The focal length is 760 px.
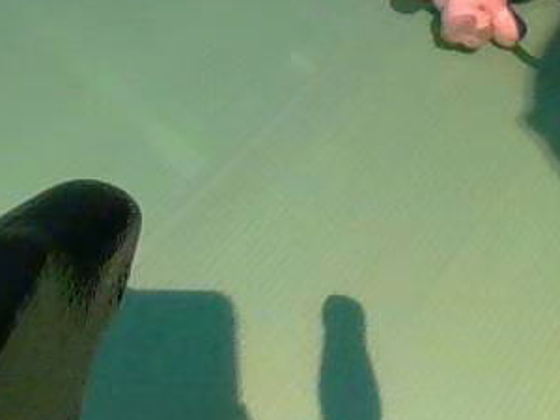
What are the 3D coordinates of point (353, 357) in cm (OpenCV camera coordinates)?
(2.3, 4.6, 24.3)

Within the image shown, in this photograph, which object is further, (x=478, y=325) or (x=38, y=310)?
(x=478, y=325)

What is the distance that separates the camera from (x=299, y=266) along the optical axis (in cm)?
25.5

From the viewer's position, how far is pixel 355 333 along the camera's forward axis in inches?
9.71

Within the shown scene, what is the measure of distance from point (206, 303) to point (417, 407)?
0.239 feet

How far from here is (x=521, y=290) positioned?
259mm

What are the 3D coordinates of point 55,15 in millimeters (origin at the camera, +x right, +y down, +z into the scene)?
(-86, -75, 291)

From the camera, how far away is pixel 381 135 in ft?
0.93

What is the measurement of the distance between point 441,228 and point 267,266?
6.3 centimetres

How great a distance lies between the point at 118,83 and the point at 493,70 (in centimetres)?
14.8

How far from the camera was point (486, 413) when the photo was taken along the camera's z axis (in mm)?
239

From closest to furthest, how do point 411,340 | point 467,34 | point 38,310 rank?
point 38,310, point 411,340, point 467,34

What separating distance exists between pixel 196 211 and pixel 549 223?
126 millimetres

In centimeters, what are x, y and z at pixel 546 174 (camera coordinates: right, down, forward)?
(10.0, -1.3, 28.3)

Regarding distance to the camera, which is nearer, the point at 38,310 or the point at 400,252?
the point at 38,310

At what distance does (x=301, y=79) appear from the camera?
0.949 feet

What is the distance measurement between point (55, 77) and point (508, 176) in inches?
6.70

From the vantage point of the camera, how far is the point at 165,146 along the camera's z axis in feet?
0.88

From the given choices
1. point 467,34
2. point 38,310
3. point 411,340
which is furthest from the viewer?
point 467,34

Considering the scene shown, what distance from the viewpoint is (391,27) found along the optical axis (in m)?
0.31

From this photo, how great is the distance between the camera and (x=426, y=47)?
304 millimetres
